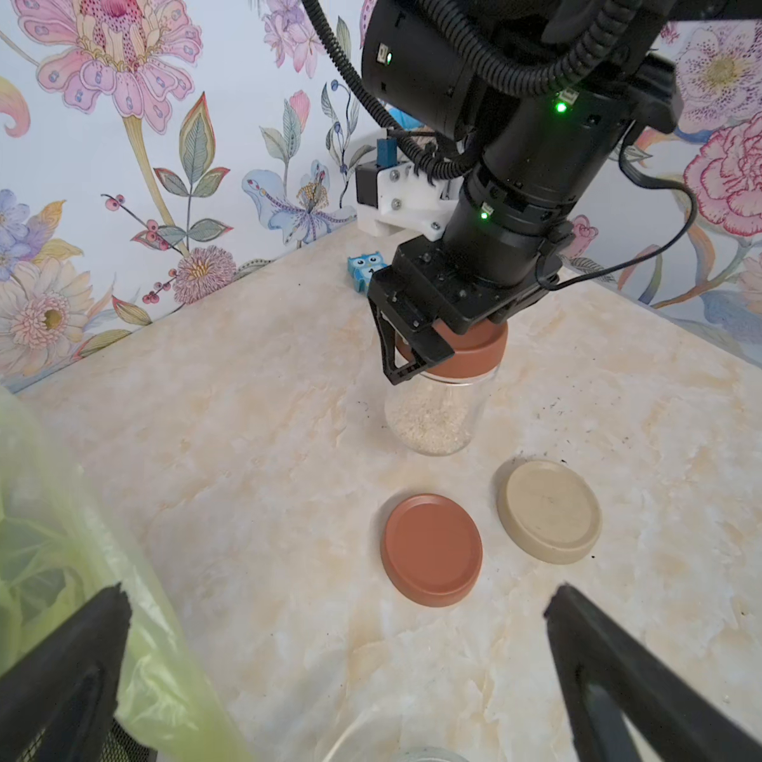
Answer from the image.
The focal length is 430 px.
Do you know how wide the lid at 432,541 is in millimeters?
80
Which of the small blue owl block or the lid at 432,541 is the shorter distance from the camera?
lid
How far does the jar at 445,403 sit from the small blue owl block at 356,263 in millimeters?
318
